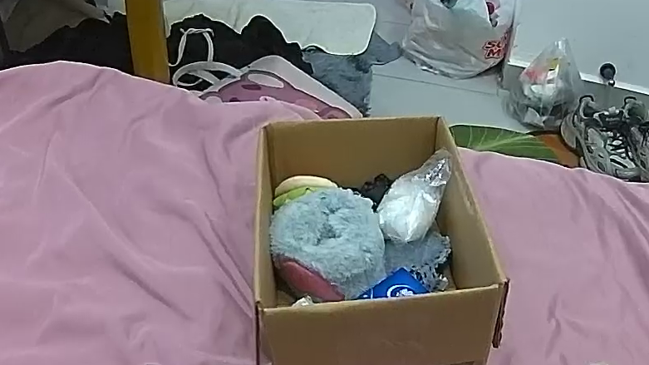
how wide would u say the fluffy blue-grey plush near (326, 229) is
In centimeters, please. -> 8.7 cm
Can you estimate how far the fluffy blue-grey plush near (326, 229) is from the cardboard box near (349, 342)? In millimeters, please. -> 102 mm
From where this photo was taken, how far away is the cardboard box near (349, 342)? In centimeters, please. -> 37.2 cm
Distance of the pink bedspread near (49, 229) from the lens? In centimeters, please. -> 49.2 cm
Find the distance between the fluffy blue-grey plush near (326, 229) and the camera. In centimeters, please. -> 44.5 cm
